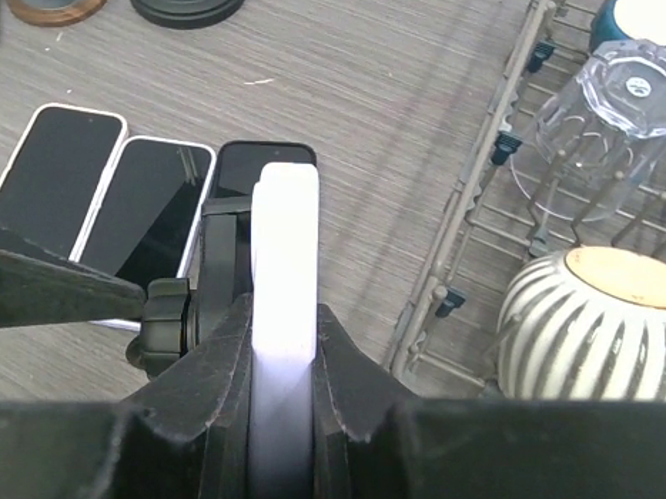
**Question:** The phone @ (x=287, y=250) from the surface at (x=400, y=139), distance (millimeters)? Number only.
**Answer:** 357

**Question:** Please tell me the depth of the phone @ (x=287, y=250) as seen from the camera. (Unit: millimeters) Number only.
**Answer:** 110

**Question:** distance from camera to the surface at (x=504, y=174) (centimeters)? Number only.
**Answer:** 44.2

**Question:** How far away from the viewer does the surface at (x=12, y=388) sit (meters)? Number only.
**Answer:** 0.333

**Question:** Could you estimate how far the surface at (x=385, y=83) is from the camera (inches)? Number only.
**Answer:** 18.8

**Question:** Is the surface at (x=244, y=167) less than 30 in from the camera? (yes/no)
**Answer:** yes

